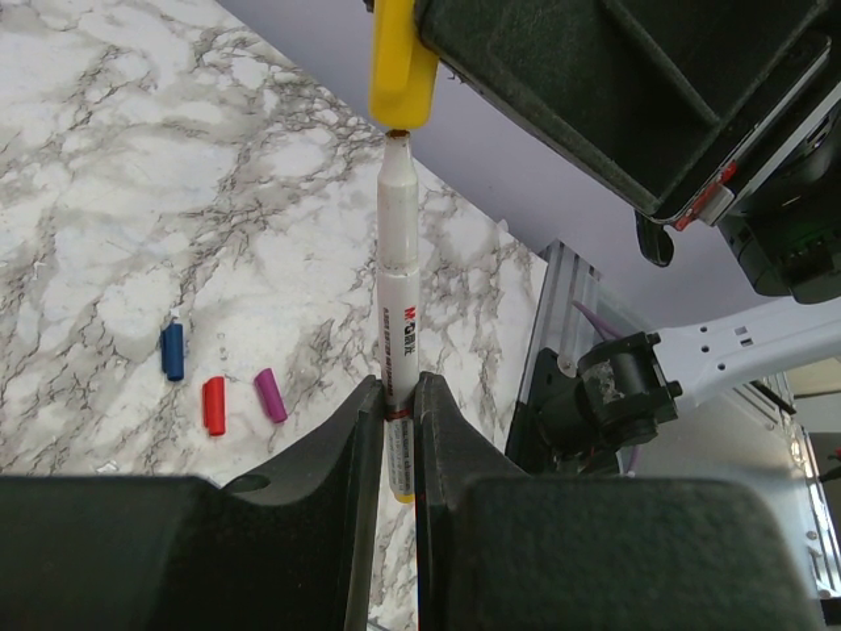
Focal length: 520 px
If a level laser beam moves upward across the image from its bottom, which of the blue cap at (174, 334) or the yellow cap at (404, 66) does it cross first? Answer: the blue cap
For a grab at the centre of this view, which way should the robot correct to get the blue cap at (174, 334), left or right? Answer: left
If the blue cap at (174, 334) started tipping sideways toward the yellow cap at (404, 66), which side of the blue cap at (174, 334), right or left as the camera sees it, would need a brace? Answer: right
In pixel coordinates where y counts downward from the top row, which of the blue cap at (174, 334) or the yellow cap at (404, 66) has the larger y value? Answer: the blue cap
